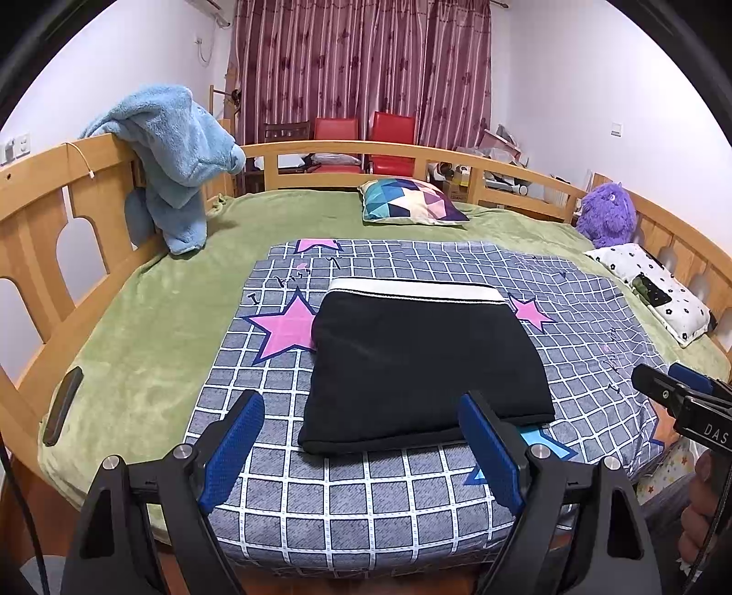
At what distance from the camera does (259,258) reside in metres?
0.636

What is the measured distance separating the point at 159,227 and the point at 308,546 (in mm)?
803

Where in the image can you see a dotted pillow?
(662, 284)

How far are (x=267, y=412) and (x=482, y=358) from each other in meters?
0.281

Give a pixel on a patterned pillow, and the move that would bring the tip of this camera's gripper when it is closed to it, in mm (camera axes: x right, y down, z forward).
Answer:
(412, 201), offset (169, -428, 744)

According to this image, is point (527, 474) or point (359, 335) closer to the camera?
point (527, 474)

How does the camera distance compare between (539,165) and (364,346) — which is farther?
(539,165)

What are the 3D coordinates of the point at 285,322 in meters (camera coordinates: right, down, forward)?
(-0.126, 0.005, 0.453)

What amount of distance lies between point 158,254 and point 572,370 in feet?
3.246

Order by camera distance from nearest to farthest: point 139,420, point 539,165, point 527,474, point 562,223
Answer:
point 527,474
point 139,420
point 562,223
point 539,165

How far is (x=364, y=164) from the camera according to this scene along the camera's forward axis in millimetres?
1789

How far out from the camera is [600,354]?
1.369 ft

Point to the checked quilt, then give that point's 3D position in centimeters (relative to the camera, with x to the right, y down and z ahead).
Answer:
(348, 499), at (-1.3, 17.6, 23.6)

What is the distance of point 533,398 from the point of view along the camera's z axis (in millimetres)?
302

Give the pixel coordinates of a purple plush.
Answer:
(606, 214)

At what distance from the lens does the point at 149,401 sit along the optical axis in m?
0.290

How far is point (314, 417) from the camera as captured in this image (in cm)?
27.9

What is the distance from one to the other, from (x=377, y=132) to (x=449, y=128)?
2.358 ft

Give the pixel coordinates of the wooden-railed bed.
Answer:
(41, 205)

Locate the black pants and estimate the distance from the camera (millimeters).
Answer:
(421, 362), 342 millimeters

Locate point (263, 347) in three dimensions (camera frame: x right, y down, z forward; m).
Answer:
(-0.146, 0.042, 0.400)

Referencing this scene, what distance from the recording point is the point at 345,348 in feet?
1.156

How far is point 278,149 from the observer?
98.2 cm
